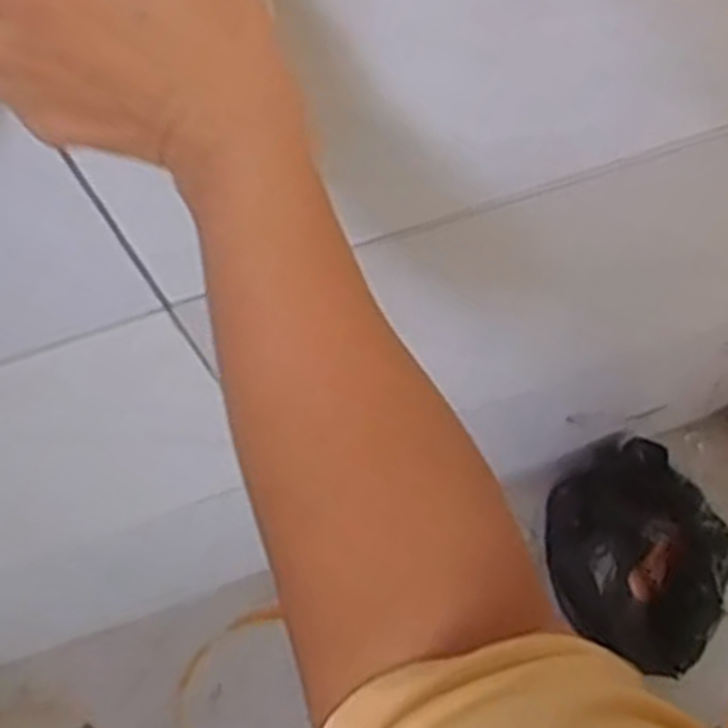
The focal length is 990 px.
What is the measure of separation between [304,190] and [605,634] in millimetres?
1004

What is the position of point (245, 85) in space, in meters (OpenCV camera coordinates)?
(-0.038, -0.089, 0.313)

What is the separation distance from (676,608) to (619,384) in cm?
29.5

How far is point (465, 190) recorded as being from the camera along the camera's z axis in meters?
0.60

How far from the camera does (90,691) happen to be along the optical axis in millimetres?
1330

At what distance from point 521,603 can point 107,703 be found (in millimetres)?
1152

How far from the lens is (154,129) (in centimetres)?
32.6

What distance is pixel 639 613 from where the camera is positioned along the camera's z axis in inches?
46.67

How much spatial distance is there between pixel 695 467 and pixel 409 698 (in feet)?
3.77

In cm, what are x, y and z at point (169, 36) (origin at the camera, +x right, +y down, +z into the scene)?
(-5.9, -10.0, 30.1)

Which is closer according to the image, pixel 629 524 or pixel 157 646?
pixel 629 524

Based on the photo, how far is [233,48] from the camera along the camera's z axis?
12.23 inches

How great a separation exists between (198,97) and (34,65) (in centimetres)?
5.1

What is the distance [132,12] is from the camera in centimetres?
29.6

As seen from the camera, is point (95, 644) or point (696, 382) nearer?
point (696, 382)

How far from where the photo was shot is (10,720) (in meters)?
1.28

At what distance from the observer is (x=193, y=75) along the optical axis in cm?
30.7

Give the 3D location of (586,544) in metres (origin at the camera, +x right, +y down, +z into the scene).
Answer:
(0.277, 0.224, 1.226)

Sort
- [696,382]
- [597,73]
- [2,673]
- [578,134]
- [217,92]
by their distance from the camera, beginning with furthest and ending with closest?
[2,673] > [696,382] > [578,134] > [597,73] > [217,92]

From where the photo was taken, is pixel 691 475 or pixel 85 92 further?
pixel 691 475

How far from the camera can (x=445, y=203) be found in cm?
60.1

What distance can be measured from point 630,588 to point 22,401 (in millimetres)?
787

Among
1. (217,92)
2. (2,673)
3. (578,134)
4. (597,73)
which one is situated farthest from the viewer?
(2,673)
